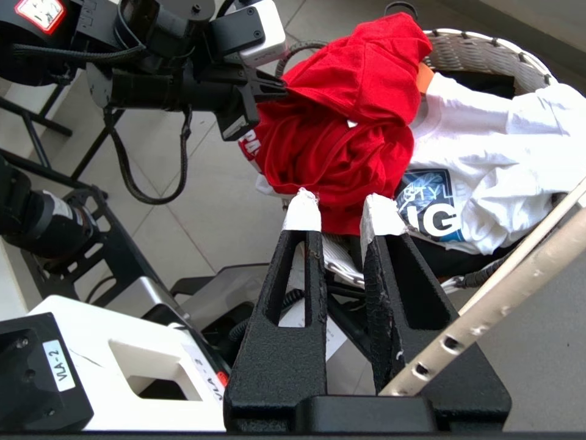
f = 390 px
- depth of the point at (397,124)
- About 17.9 inches.
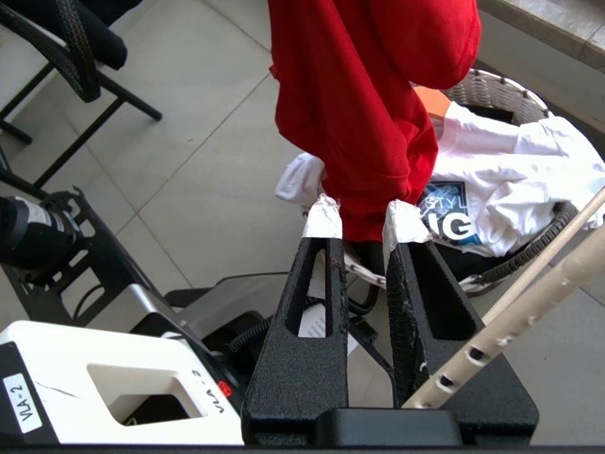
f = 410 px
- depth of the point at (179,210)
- About 46.0 inches.
